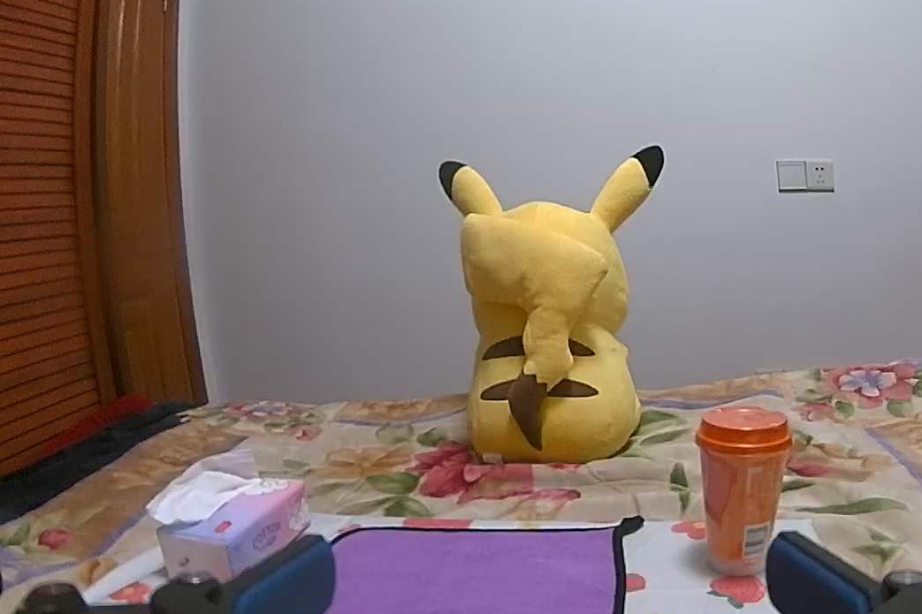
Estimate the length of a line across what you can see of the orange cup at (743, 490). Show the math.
True size ≈ 6.7 cm
Edge pixels: (703, 490), (780, 490)
Size in the image = 780 - 703 = 77 px
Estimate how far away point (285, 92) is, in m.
1.852
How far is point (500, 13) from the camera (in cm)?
173.9
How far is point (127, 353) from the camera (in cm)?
105.2
